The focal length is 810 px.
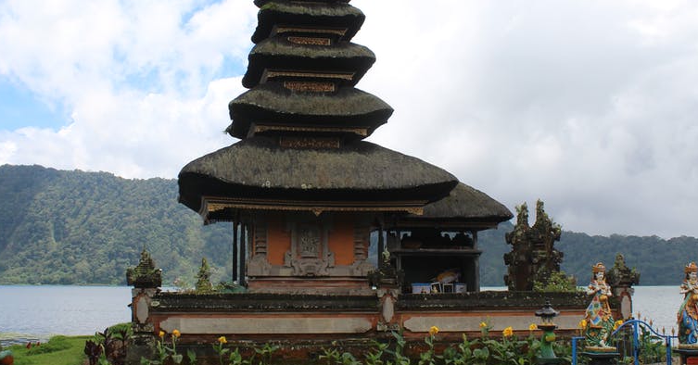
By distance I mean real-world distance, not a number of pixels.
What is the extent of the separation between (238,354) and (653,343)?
420 inches

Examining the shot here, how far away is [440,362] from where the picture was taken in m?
19.2

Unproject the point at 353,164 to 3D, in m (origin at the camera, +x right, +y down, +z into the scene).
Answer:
(0.13, -0.52, 23.20)

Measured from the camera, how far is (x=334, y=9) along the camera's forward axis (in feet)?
86.9

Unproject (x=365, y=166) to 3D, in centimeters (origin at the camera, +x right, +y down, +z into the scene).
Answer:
(48, -47, 2313)

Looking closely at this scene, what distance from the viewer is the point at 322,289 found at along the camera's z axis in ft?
76.3

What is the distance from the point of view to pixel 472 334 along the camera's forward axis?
1986 cm

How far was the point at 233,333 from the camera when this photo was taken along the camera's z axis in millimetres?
18649

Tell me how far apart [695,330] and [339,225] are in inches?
408

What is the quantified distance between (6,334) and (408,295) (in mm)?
52151

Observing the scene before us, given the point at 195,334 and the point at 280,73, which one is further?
the point at 280,73

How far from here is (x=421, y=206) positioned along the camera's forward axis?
23.0 meters

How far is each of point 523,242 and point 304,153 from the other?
23.2 ft

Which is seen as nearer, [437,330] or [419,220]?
[437,330]

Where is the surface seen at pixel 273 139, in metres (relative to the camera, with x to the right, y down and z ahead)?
(-2.27, -1.31, 24.35)

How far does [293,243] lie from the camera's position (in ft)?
76.8

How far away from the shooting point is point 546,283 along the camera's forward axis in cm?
2315

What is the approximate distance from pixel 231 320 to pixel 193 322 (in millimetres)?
862

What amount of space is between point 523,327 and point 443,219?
6393 mm

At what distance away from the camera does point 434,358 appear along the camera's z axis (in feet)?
63.1

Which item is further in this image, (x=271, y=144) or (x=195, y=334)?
(x=271, y=144)
